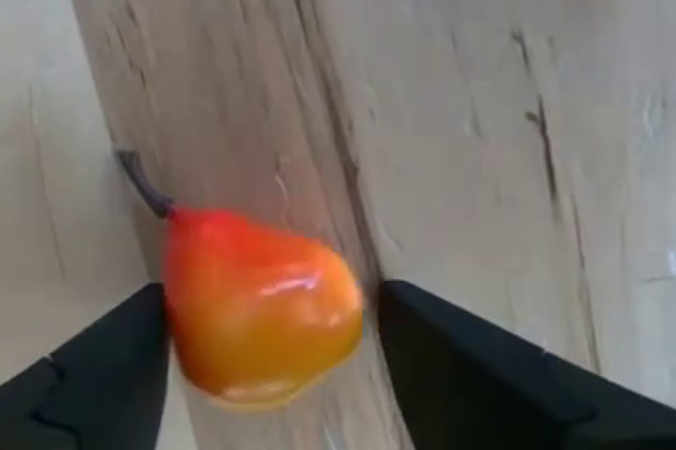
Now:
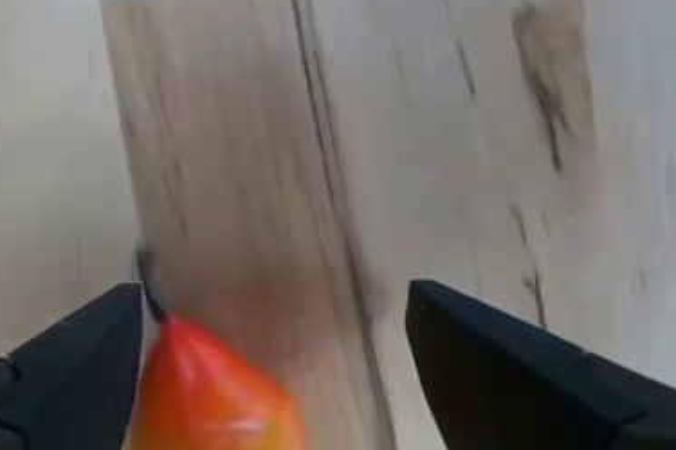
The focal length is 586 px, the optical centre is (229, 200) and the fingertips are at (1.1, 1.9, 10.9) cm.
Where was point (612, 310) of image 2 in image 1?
[626, 141]
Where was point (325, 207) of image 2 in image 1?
[298, 42]
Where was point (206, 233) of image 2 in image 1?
[168, 87]
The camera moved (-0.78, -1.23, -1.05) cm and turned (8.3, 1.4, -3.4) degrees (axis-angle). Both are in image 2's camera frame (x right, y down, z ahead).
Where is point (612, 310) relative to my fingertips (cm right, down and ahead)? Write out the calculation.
Match in image 1: (626, 141)
Lens distortion: small
With the camera's turn undone = (626, 141) rotated by (-8.3, -1.4, 3.4) degrees = (605, 249)
Disparity in y = 249 - 310 = -61 px
Pixels from centre = 249 - 200 = 49 px
Depth = (focal length * move down - pixels from centre * move ahead) / disparity = (586 * (-1.23) - 49 * (-1.05)) / (-61) = (-720.78 - (-51.45)) / (-61) = -669.33 / (-61) = 11.0 cm
Right of the camera = (x - centre x) * depth / focal length = (612 - 229) * 11.0 / 586 = 7.2 cm
Down from the camera = (y - centre y) * depth / focal length = (310 - 200) * 11.0 / 586 = 2.1 cm
Offset = (right, down, depth) - fingertips = (7.2, 2.1, 11.0) - (1.1, 1.9, 10.9) = (6.1, 0.2, 0.1) cm
Between the fingers? no
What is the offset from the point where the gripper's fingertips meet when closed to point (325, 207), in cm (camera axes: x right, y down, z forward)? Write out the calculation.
Match in image 1: (298, 42)
Lens distortion: small
With the camera's turn undone = (298, 42) rotated by (-8.3, -1.4, 3.4) degrees = (288, 134)
Disparity in y = 134 - 207 = -73 px
Pixels from centre = 134 - 200 = -66 px
Depth = (focal length * move down - pixels from centre * move ahead) / disparity = (586 * (-1.23) - (-66) * (-1.05)) / (-73) = (-720.78 - 69.3) / (-73) = -790.08 / (-73) = 10.8 cm
Right of the camera = (x - centre x) * depth / focal length = (325 - 229) * 10.8 / 586 = 1.8 cm
Down from the camera = (y - centre y) * depth / focal length = (207 - 200) * 10.8 / 586 = 0.1 cm
Offset = (right, down, depth) - fingertips = (1.8, 0.1, 10.8) - (1.1, 1.9, 10.9) = (0.7, -1.8, -0.1) cm
Between the fingers? maybe
